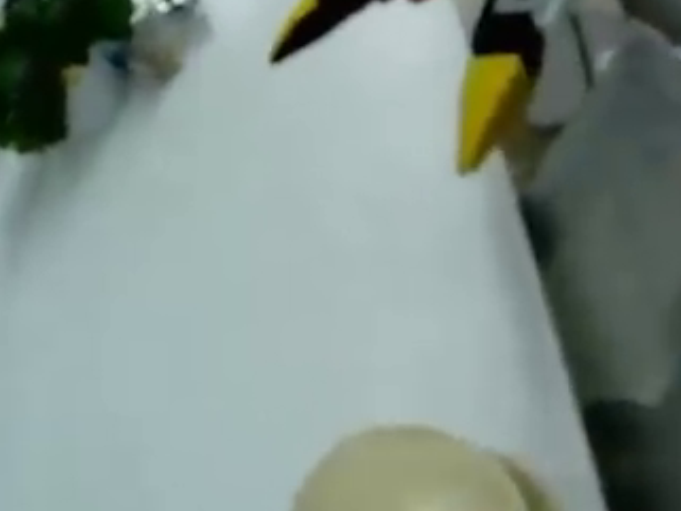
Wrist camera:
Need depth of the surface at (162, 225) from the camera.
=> 44.4 centimeters.
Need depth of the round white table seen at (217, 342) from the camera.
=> 34.6 centimeters.
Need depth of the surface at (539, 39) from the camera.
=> 14.8 centimeters.
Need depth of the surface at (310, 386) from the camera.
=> 29.9 centimeters.
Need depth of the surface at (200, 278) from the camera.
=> 38.6 centimeters.
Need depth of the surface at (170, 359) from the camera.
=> 35.6 centimeters.
